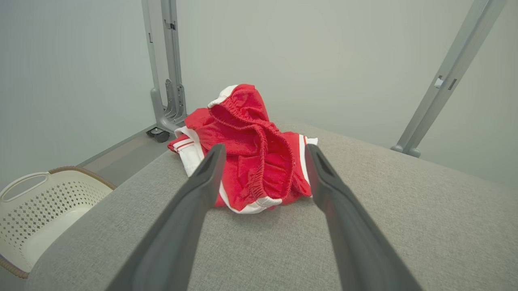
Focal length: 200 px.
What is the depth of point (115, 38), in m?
0.638
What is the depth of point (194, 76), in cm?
92.3
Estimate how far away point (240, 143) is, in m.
0.283
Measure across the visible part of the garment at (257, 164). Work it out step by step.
Actual size ≈ 20.5 cm
Opposite edges: (194, 112), (298, 198)
Size in the image = √((298 − 194)² + (198 − 112)²) = 135 px
